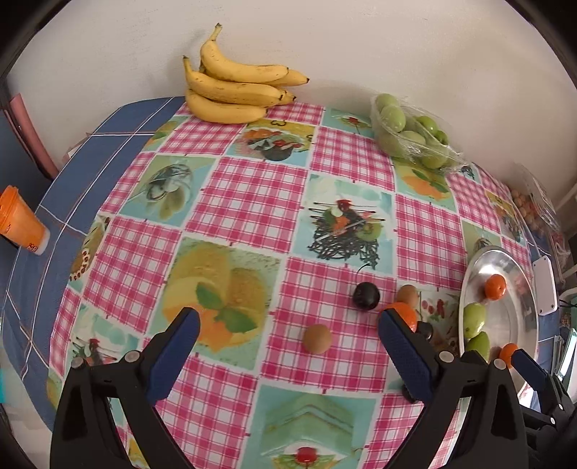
farther target (the point at (224, 391), the point at (221, 230)): the point at (221, 230)
more distant of the point at (166, 75) / the cherry @ (366, 295): the point at (166, 75)
nearest pick (the point at (343, 118), the brown fruit @ (316, 338)): the brown fruit @ (316, 338)
the point at (422, 406) camera depth: 6.3 inches
the point at (379, 249) depth from viewpoint: 9.4 inches
